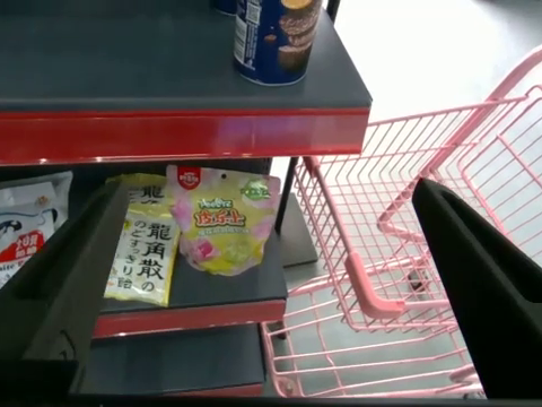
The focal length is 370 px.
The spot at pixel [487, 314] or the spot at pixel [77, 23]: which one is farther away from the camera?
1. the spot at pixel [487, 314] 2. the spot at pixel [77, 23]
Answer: 2
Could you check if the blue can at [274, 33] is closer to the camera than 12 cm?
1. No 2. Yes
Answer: 1
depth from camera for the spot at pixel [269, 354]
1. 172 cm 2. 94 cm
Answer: 2
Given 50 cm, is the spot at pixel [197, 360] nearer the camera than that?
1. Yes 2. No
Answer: 2
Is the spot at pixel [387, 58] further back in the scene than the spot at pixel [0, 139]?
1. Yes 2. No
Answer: 1
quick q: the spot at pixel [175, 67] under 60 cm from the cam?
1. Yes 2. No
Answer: 1
